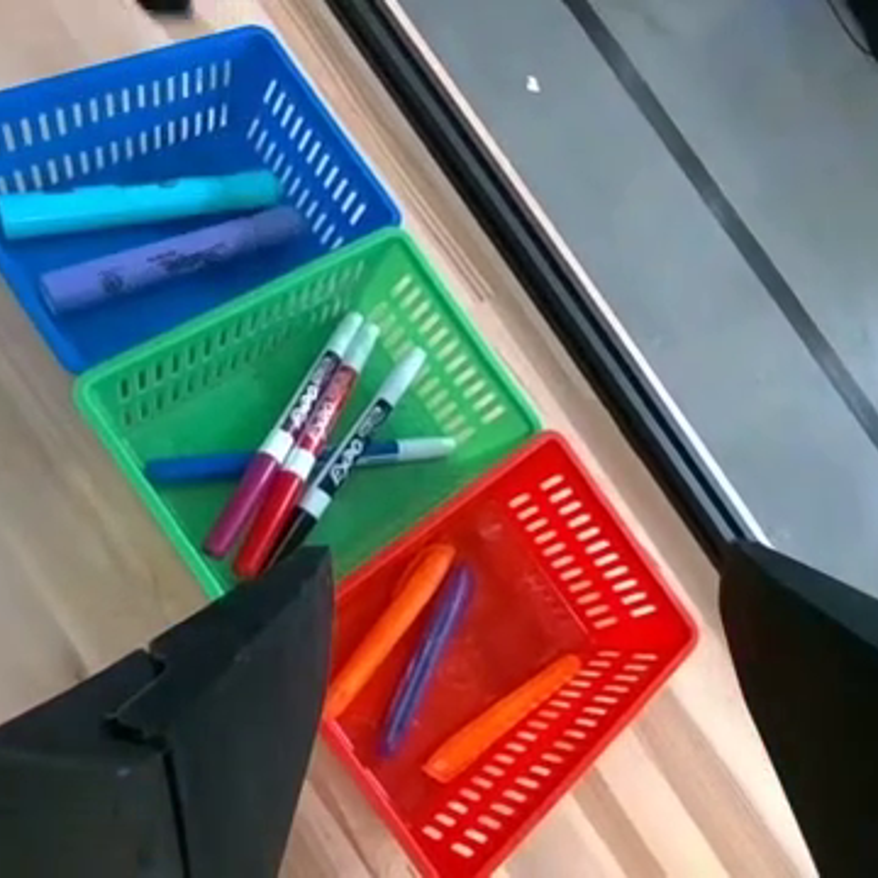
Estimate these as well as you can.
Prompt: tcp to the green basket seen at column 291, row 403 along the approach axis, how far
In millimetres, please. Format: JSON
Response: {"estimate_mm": 228}

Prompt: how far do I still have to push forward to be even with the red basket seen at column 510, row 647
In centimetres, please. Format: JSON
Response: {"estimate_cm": 21}

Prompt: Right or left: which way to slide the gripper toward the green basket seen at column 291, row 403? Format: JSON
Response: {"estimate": "left"}

